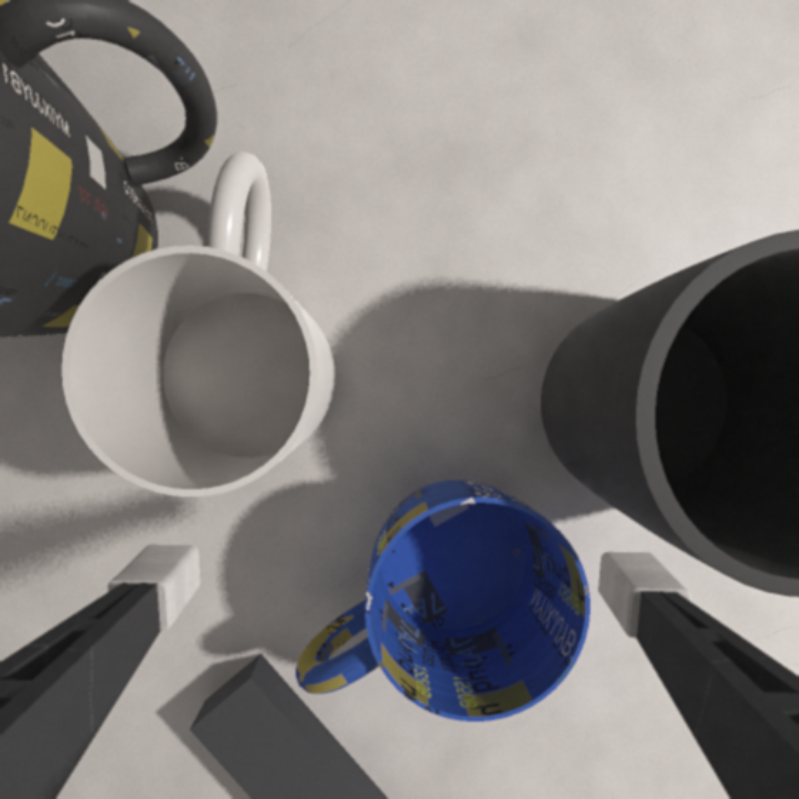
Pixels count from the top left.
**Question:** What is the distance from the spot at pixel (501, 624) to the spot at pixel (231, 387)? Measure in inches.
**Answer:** 6

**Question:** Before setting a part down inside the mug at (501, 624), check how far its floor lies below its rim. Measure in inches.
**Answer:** 2

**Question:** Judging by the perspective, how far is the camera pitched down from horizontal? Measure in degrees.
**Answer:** 87

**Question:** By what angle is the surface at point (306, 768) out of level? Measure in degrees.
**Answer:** 0

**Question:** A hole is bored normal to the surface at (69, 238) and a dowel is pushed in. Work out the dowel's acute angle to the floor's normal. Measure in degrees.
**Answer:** 87

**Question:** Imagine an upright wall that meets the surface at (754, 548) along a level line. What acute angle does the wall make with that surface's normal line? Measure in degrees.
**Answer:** 89

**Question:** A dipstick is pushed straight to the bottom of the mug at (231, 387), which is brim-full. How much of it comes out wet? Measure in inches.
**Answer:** 3

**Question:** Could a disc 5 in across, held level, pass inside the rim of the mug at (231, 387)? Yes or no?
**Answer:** No.

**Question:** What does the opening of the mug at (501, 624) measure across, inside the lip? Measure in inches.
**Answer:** 3

